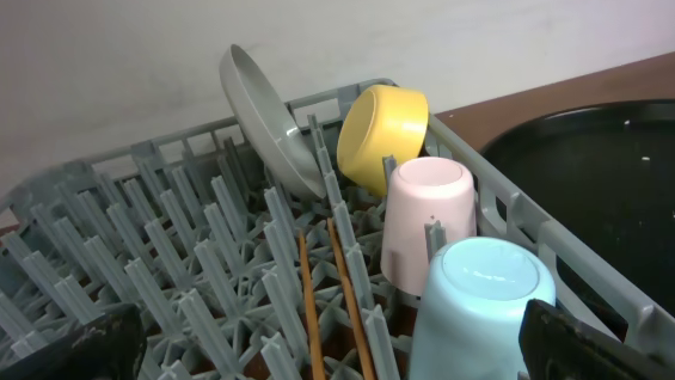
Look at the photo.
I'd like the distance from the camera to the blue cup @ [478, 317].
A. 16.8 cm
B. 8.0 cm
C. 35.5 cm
A. 16.8 cm
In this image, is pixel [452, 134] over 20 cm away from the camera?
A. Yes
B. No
A. Yes
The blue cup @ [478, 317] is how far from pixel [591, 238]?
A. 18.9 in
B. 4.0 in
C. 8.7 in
C. 8.7 in
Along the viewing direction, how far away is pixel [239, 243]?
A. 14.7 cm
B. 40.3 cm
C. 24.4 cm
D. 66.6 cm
B. 40.3 cm
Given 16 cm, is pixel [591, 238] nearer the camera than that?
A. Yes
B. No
B. No
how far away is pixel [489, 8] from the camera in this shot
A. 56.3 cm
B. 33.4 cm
A. 56.3 cm
